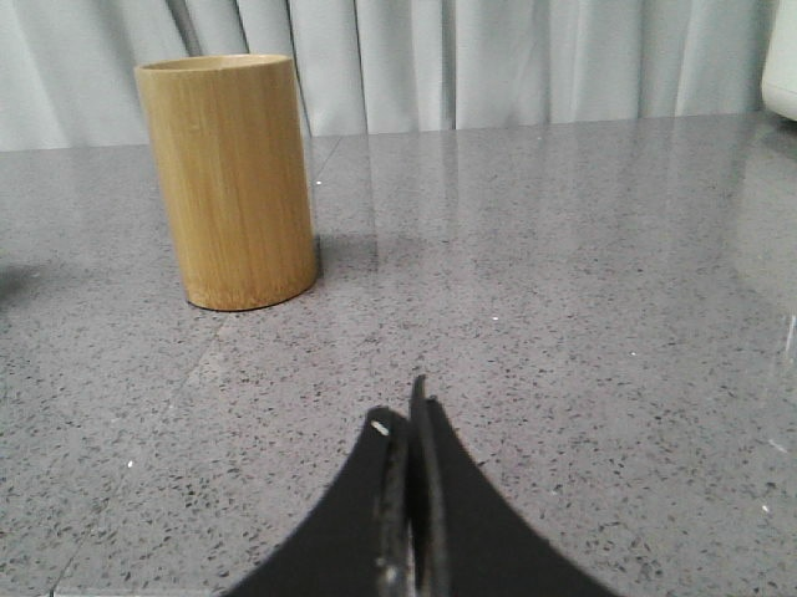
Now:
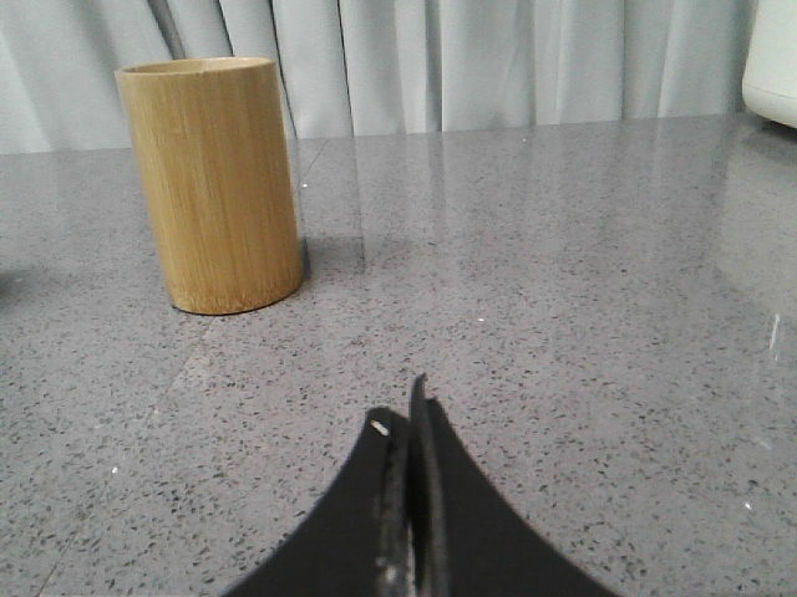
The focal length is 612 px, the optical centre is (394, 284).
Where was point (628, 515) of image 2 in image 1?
[643, 516]
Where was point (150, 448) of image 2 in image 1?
[165, 442]
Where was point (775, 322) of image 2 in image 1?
[791, 323]
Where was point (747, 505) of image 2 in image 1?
[765, 507]
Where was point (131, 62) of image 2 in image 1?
[149, 59]
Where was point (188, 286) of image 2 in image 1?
[204, 282]
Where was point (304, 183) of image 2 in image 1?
[318, 180]
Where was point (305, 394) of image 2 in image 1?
[319, 391]
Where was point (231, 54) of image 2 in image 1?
[247, 51]
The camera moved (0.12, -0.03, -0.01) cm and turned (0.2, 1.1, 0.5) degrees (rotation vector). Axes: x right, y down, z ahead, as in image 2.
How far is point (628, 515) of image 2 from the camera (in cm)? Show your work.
Match in image 1: (643, 516)
Lens distortion: small
Corrected for the turn = (643, 516) rotated by (-0.2, -1.1, -0.5) degrees = (632, 515)
Shift in x = 632 - 628 = 4 px, too small to triangulate
Estimated depth ~ 20.1 cm
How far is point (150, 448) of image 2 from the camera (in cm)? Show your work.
Match in image 1: (165, 442)
Lens distortion: small
Corrected for the turn = (165, 442) rotated by (-0.2, -1.1, -0.5) degrees = (153, 448)
Shift in x = 153 - 150 = 3 px, too small to triangulate
Estimated depth ~ 24.7 cm
